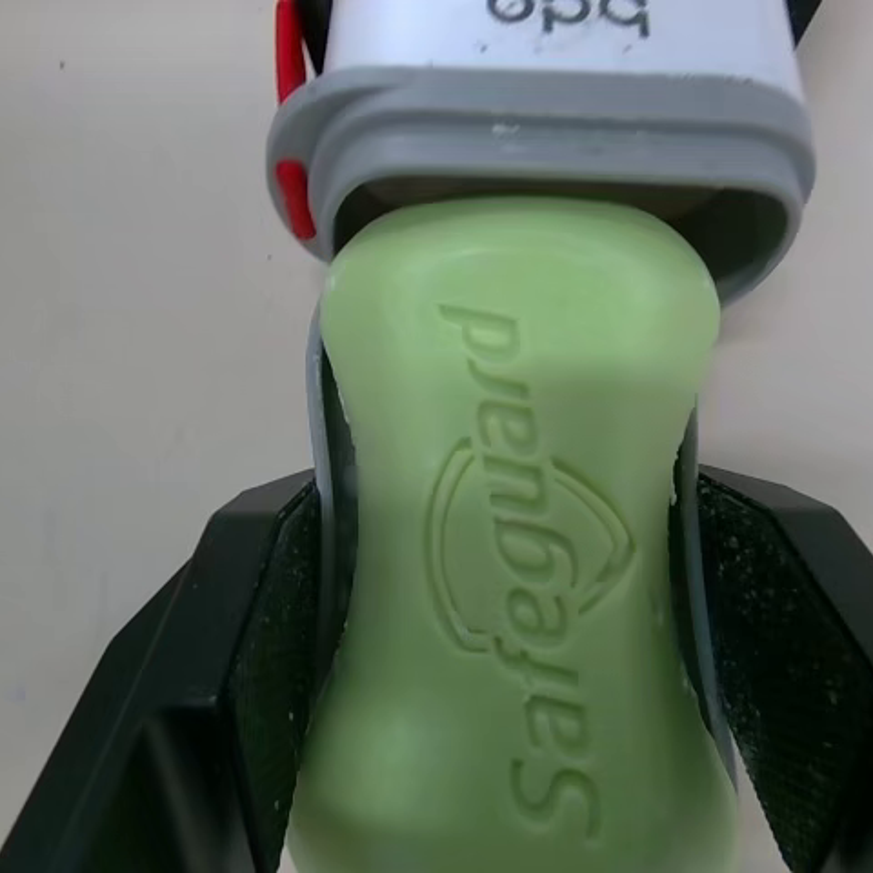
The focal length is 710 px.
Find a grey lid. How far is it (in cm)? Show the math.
Pixel: (710, 153)
Edge pixels: (270, 143), (806, 196)
Size in the image = √((806 - 270)² + (196 - 143)²) = 539 px
Real size ≈ 6.0 cm
Distance = focal length × real size / size in the image = 710 × 6.0 / 539 = 7.9 cm
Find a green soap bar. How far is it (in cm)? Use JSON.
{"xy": [519, 344], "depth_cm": 7.4}
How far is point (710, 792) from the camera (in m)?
0.074
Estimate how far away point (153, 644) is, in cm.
6.2
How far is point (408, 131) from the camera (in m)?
0.077
